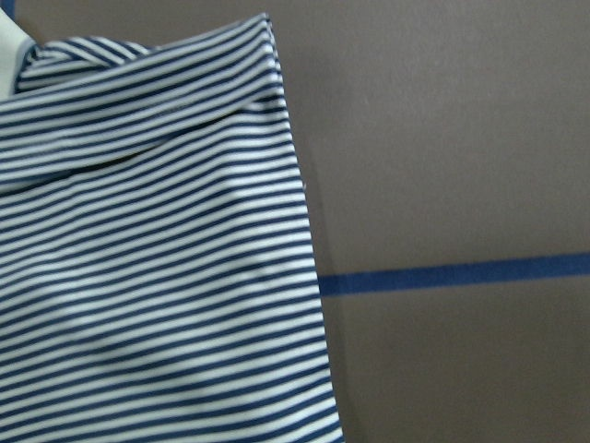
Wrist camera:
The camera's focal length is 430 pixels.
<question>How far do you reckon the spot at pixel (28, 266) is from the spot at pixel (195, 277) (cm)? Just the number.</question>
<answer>8.9</answer>
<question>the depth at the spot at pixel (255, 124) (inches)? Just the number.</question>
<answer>8.2</answer>
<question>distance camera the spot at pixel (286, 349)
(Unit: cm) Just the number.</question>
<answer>18.5</answer>
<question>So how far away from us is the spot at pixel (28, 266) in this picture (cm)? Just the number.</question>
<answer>21.5</answer>
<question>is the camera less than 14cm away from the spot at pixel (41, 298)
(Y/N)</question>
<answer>N.</answer>
